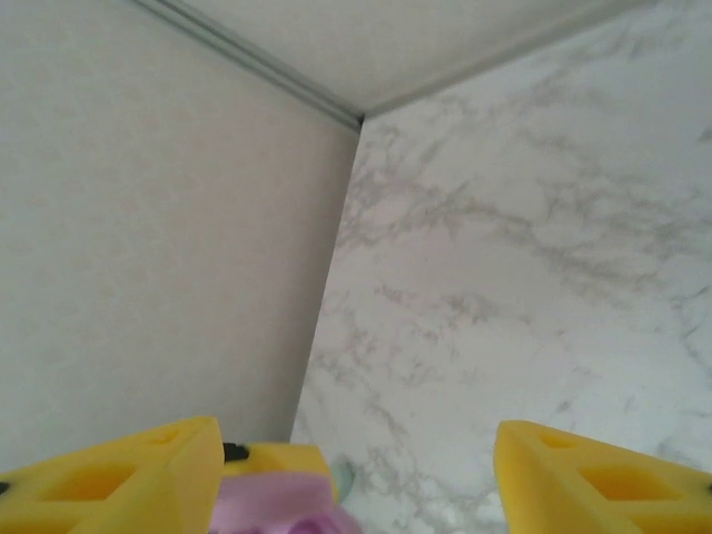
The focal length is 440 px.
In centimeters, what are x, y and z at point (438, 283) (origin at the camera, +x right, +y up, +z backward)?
(11.0, -1.7, -58.6)

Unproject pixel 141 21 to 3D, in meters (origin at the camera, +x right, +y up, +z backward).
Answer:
(-0.329, 0.382, -0.667)

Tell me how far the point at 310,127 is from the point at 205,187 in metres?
0.249

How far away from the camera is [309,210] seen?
85.6 centimetres

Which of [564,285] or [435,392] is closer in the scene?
[564,285]

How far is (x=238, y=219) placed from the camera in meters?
0.767

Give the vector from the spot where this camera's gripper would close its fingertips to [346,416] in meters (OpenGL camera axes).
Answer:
(-0.015, -0.185, -0.568)

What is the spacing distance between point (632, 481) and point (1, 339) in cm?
70.1

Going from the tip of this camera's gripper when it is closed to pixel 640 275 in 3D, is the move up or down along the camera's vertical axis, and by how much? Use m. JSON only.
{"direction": "up", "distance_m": 0.031}

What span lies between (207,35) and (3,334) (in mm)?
534

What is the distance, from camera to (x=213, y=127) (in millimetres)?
737

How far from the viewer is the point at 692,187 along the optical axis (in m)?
0.381

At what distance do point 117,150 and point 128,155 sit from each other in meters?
0.016

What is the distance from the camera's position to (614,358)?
1.292 feet

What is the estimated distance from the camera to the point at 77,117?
0.614 meters

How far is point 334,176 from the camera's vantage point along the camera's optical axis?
0.889 meters

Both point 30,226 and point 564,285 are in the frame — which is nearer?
point 564,285

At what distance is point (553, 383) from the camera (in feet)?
1.417

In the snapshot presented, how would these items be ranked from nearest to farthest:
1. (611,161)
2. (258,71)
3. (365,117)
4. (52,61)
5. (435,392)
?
(611,161) < (435,392) < (52,61) < (258,71) < (365,117)

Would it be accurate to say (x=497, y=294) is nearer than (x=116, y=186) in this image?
Yes

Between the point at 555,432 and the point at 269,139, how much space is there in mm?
795

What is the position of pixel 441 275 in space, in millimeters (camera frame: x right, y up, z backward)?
(113, -7, -586)

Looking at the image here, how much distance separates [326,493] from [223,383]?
0.672m

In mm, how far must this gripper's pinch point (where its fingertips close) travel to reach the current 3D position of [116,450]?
46

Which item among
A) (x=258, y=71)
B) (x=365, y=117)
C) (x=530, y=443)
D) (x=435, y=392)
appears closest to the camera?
(x=530, y=443)

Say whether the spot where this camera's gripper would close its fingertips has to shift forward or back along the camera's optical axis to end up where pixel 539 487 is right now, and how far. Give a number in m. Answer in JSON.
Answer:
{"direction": "back", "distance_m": 0.021}

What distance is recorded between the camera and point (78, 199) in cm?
61.3
